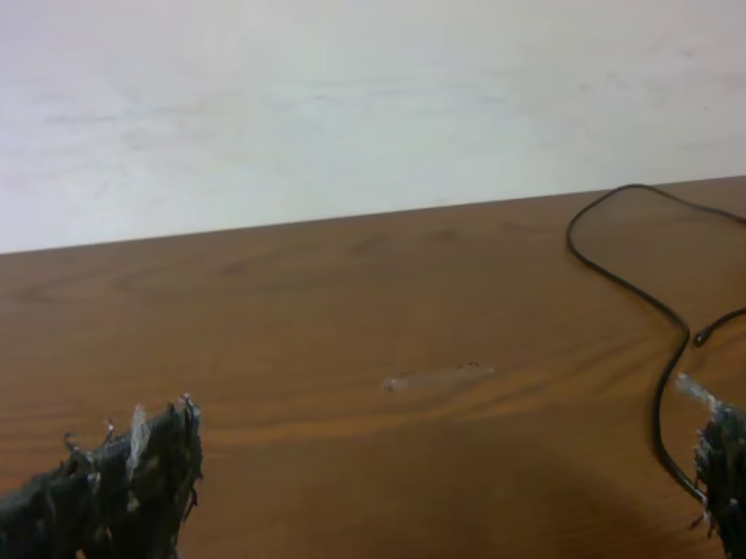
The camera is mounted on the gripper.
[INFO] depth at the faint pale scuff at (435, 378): 36.4 centimetres
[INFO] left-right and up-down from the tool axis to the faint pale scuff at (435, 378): 0.3 centimetres left and 14.6 centimetres down
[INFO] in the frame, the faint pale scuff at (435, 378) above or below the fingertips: above
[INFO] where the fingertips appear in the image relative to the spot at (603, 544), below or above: above
